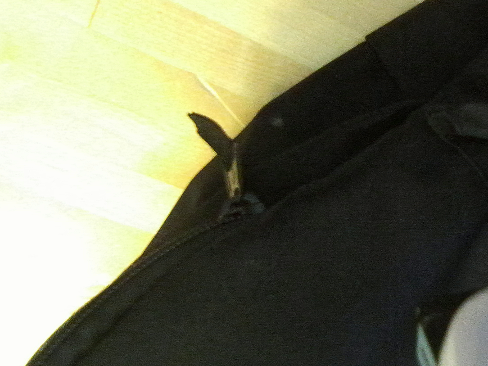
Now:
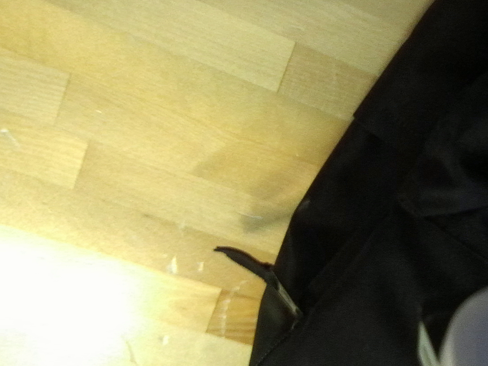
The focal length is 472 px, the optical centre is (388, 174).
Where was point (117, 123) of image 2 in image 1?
out of view
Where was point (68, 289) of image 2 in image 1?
out of view
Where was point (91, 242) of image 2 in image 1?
out of view
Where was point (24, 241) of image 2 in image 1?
out of view
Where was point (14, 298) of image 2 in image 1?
out of view
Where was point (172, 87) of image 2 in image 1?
out of view
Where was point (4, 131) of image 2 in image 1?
out of view
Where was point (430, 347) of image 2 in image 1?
on the gripper
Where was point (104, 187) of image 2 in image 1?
out of view
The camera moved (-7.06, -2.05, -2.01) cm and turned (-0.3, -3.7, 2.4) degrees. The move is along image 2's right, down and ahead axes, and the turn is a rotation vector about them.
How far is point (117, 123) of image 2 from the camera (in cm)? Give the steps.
In image 1: out of view, so can't triangulate
Depth ≈ 24.0 cm
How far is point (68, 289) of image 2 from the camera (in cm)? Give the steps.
In image 1: out of view, so can't triangulate
Depth ≈ 25.1 cm
